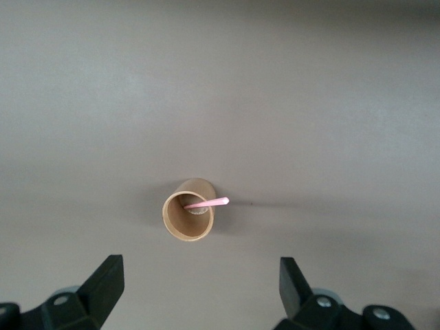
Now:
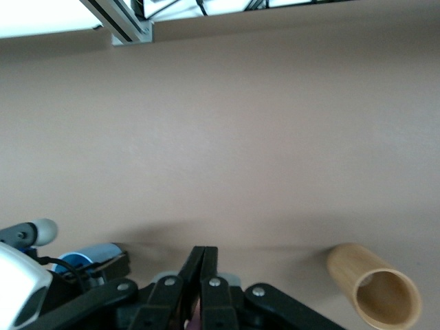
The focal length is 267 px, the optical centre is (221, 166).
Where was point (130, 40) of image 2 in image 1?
out of view
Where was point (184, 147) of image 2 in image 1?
[62, 67]
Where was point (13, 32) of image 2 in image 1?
out of view
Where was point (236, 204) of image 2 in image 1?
[105, 129]
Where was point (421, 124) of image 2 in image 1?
[277, 85]
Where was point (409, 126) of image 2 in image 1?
[267, 85]
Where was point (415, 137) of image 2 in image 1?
[270, 95]
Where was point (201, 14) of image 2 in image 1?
out of view
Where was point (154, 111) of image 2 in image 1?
[34, 23]
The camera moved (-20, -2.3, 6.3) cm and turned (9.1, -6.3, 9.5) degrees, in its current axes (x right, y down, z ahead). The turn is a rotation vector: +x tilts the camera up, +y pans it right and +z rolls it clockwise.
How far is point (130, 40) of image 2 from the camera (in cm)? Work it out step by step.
Match in image 1: out of view, so can't triangulate
Depth by eye ~ 50.4 cm
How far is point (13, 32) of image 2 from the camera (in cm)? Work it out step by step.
Match in image 1: out of view, so can't triangulate
Depth by eye ~ 54.1 cm
